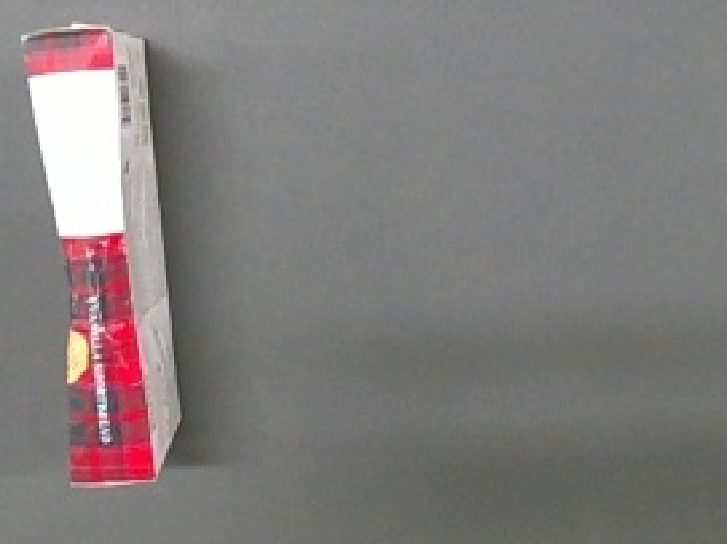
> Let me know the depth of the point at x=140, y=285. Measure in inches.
I'd say 19.1 inches.
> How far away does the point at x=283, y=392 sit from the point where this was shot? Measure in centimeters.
Looks like 55.0 centimeters.
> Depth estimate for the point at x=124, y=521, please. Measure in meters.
Maybe 0.560 meters.
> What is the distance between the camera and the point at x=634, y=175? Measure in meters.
0.535 meters or so.
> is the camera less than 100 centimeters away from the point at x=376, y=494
yes
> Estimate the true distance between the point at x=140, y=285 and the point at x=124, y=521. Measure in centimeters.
Approximately 15.1 centimeters.
